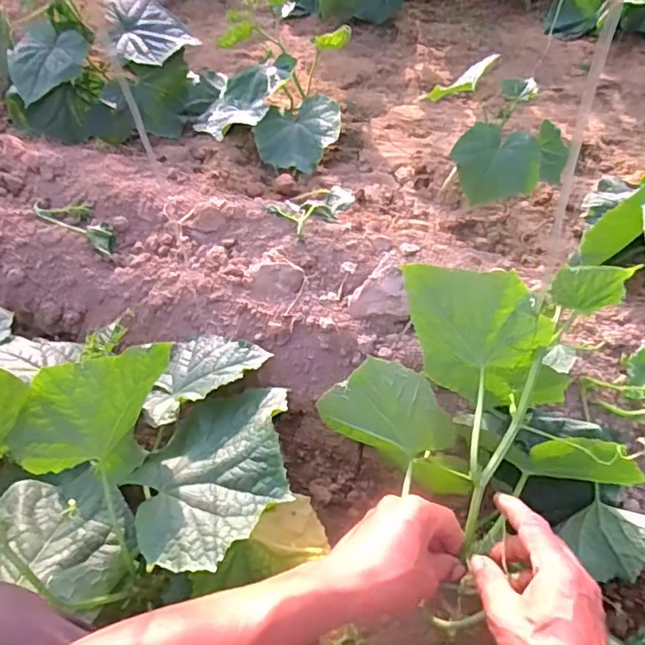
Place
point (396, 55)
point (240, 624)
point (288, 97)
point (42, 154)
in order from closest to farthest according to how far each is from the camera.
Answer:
1. point (240, 624)
2. point (42, 154)
3. point (288, 97)
4. point (396, 55)

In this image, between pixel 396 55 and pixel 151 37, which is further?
pixel 396 55

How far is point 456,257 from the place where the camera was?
82.4 centimetres

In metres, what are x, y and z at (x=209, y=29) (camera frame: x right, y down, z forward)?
(-0.286, -0.741, 1.442)

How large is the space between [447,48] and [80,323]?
3.440ft

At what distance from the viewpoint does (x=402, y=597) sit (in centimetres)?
42.8

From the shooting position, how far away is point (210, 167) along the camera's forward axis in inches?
44.84

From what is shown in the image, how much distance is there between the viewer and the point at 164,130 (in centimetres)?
120.4

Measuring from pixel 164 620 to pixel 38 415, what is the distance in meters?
0.329

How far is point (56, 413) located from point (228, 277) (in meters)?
0.327

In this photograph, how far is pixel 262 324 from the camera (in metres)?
0.790

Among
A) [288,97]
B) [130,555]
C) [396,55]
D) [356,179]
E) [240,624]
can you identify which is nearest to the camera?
[240,624]

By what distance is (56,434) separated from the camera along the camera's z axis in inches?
23.28

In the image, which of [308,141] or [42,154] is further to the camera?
[308,141]

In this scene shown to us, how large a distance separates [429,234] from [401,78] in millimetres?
536

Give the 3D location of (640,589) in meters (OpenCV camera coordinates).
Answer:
(0.365, 0.306, 0.657)

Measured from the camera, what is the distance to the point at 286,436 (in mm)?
795

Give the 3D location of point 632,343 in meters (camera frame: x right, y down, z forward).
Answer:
(0.393, 0.027, 0.725)

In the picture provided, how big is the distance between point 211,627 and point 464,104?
118.4 centimetres

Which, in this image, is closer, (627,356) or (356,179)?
(627,356)

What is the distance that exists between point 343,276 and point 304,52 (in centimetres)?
82.4

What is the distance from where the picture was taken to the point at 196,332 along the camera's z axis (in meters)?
0.824

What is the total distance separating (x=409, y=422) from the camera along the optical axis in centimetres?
60.5
